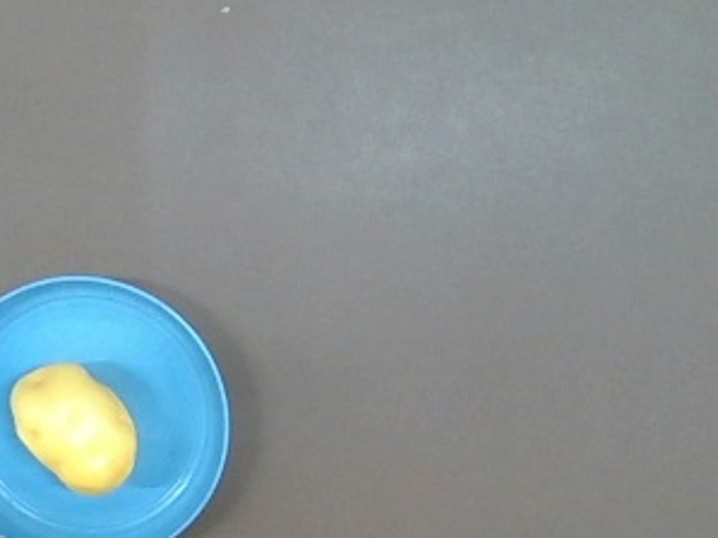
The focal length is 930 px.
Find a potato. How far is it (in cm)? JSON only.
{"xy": [75, 428], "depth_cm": 57.6}
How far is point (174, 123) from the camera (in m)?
0.599
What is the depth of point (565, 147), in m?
0.591
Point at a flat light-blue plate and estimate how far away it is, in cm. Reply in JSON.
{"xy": [174, 462], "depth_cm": 63.1}
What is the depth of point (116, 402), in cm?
59.3
